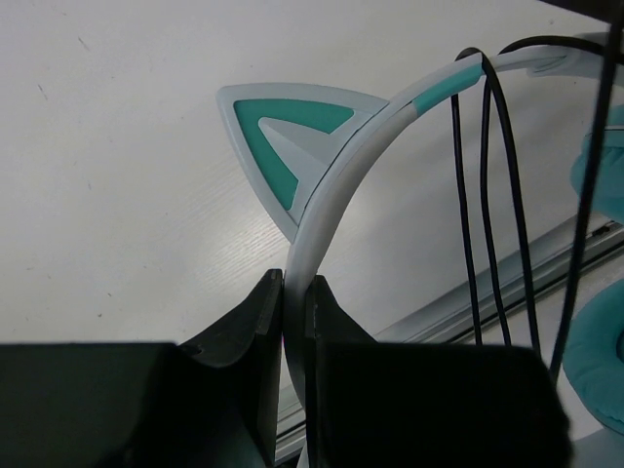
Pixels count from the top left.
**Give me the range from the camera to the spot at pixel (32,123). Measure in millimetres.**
377 mm

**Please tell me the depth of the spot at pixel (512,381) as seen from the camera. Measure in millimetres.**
32 mm

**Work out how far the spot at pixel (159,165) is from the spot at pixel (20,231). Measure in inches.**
6.9 in

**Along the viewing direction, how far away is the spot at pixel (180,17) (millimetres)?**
339 mm

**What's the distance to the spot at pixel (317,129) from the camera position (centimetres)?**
11.6 cm

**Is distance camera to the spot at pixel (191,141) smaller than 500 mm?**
Yes

